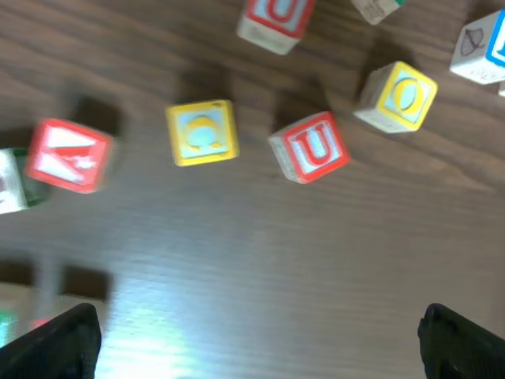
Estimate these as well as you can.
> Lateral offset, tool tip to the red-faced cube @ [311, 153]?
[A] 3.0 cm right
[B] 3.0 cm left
[A]
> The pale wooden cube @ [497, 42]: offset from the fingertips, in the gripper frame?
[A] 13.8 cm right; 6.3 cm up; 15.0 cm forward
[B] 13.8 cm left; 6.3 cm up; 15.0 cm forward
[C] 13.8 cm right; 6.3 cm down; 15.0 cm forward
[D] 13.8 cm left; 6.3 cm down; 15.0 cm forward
[A]
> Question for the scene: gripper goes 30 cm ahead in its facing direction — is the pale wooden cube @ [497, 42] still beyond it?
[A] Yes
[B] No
[B]
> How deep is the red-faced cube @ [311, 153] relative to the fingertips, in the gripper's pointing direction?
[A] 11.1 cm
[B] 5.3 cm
[A]
